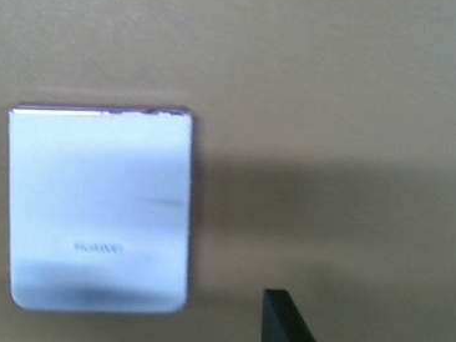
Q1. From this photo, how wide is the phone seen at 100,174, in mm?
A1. That'd be about 75mm.

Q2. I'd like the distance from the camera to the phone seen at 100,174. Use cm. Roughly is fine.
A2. About 20cm.

